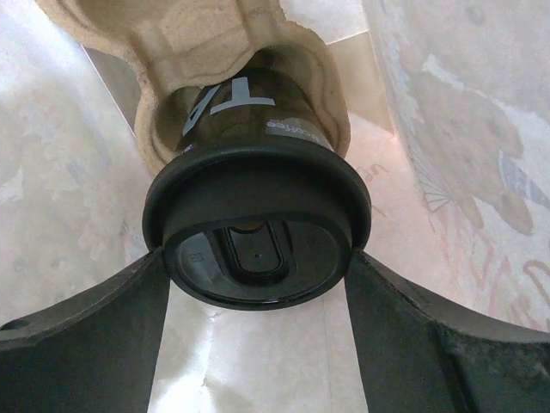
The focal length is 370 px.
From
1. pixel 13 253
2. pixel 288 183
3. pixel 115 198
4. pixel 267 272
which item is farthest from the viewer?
pixel 115 198

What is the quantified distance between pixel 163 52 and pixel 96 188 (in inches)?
3.36

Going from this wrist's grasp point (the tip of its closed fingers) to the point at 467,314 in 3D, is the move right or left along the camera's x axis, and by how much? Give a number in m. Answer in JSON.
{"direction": "right", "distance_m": 0.050}

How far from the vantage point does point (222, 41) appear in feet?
0.493

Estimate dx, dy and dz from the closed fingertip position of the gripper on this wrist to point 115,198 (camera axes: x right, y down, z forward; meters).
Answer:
(-0.082, -0.025, 0.054)

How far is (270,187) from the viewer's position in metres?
0.123

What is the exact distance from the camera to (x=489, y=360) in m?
0.055

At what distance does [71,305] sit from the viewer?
86mm

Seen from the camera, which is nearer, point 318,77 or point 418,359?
point 418,359

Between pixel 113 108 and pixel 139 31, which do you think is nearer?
pixel 139 31

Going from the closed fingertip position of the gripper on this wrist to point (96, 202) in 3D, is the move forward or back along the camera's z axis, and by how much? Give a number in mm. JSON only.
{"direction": "forward", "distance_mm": 48}

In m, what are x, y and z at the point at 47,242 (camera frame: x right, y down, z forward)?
(-0.116, 0.018, 0.184)

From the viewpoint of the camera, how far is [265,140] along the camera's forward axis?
0.418ft

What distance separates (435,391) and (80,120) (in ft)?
0.621

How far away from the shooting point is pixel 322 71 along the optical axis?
17.3 cm

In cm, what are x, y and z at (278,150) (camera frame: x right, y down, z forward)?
(0.1, -1.9, 12.6)

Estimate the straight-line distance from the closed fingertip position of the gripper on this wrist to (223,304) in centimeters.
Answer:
2.4

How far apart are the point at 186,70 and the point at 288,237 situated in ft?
0.278

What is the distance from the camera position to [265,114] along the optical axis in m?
0.142

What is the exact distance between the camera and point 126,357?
97mm

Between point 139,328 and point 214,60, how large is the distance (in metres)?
0.109

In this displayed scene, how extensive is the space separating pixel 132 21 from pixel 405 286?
138 mm

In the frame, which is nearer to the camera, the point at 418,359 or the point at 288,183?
the point at 418,359

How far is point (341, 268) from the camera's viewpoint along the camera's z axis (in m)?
0.141

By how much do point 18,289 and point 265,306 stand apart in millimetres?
128

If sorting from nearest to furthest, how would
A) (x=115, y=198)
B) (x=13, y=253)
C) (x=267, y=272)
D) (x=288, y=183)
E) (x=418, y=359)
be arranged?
(x=418, y=359), (x=288, y=183), (x=267, y=272), (x=13, y=253), (x=115, y=198)

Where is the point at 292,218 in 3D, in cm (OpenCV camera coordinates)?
(0.6, 0.4, 12.1)
